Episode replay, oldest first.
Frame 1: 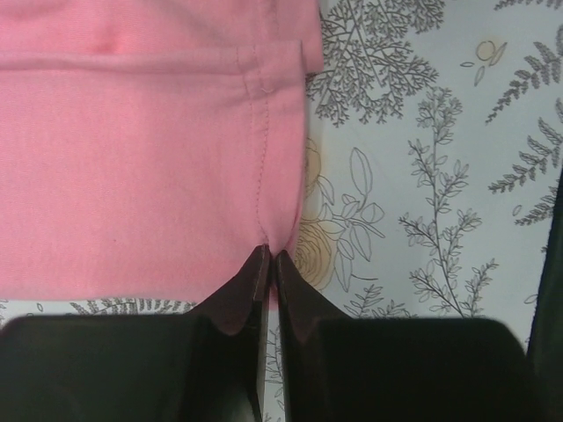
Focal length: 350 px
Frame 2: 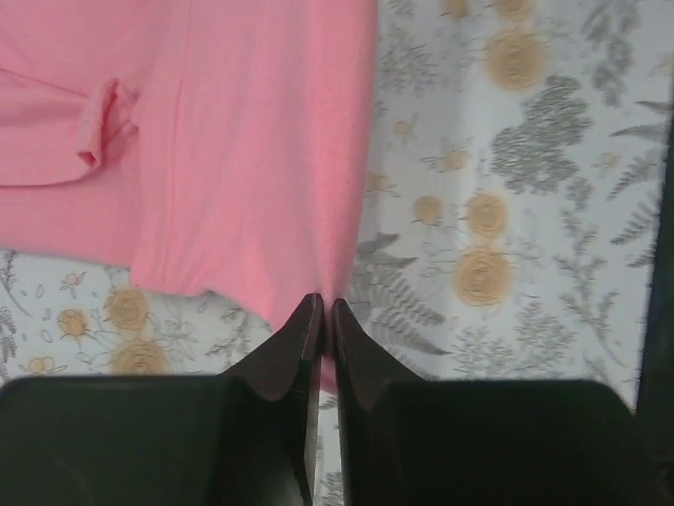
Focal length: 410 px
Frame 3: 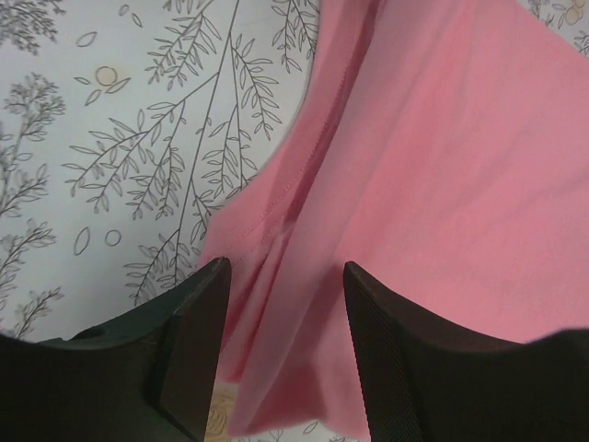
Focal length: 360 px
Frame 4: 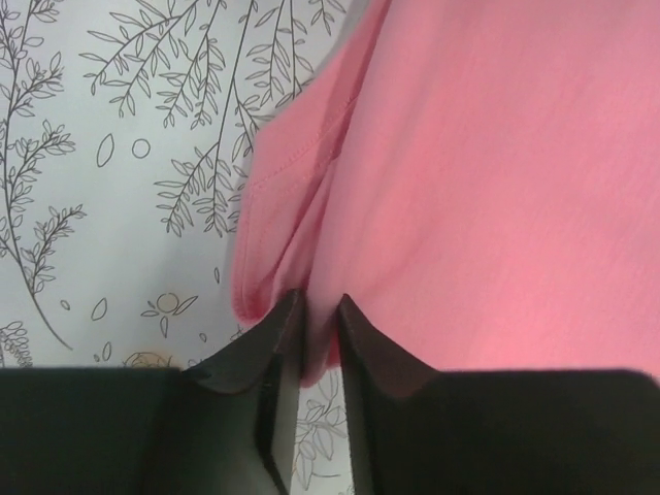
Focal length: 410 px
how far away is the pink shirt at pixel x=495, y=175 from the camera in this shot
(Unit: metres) 0.146 m
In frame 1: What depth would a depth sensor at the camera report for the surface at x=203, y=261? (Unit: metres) 0.151 m
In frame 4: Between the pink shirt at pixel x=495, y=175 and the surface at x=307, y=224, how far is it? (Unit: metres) 0.070 m
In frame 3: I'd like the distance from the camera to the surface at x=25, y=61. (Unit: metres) 0.128 m
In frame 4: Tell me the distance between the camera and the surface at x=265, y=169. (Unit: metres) 0.142 m
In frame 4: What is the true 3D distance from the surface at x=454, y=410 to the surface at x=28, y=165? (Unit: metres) 0.150 m
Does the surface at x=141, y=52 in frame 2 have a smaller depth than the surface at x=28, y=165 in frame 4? no
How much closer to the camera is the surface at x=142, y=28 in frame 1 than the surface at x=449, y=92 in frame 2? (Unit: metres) 0.142 m
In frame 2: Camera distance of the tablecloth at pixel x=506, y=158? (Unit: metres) 0.276 m
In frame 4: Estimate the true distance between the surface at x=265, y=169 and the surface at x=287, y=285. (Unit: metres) 0.042 m
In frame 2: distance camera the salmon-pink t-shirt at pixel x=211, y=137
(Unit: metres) 0.248 m
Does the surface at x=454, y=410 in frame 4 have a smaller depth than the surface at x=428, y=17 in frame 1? yes
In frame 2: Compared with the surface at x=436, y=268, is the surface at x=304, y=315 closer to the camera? yes
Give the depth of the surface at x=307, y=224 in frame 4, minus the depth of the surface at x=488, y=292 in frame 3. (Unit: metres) -0.025 m
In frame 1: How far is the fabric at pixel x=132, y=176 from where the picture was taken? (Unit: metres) 0.145 m
